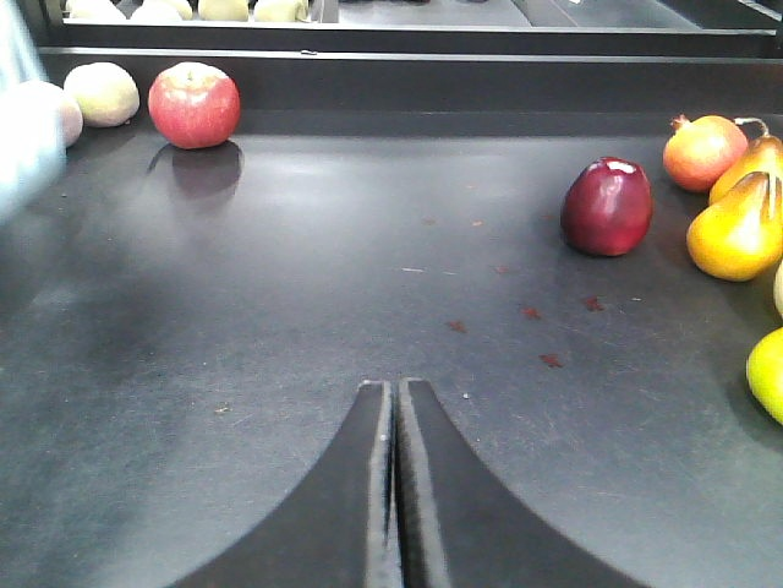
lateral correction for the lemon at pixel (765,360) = Right.
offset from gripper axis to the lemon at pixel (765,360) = Right by 253 mm and down by 128 mm.
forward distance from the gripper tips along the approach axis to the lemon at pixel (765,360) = 254 mm.
